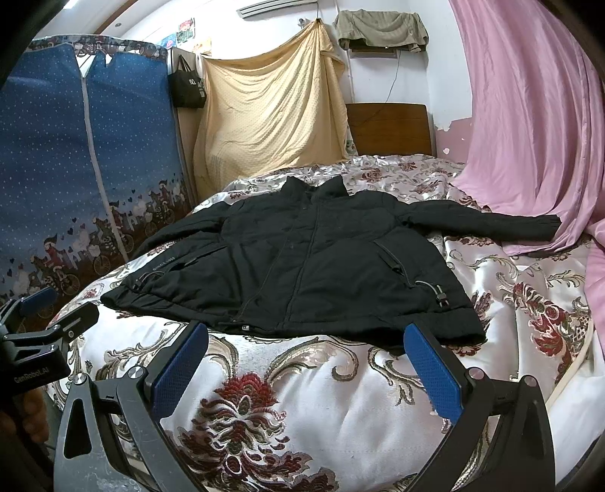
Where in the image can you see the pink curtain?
(529, 133)

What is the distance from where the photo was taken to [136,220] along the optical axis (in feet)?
3.125

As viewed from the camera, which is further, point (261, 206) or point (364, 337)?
point (261, 206)

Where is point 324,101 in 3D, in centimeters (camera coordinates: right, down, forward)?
(17.3, -122.0, 153.7)

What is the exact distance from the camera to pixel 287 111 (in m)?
1.432

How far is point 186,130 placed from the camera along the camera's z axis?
54.03 inches

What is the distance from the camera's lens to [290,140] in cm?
143.9

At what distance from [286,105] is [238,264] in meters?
1.554

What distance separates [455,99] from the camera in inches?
41.94

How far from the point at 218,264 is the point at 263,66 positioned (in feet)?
6.396

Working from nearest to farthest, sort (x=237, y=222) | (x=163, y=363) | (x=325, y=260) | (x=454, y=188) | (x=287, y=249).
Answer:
1. (x=163, y=363)
2. (x=325, y=260)
3. (x=287, y=249)
4. (x=237, y=222)
5. (x=454, y=188)

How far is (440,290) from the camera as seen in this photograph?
8.00 inches

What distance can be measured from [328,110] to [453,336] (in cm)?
189.5

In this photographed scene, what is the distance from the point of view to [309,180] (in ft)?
3.062

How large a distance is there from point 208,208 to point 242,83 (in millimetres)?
1529

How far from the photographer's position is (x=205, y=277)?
295mm

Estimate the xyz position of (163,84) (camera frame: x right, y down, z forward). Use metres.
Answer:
(-0.923, -1.130, 1.010)

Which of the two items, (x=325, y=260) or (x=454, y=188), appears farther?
(x=454, y=188)
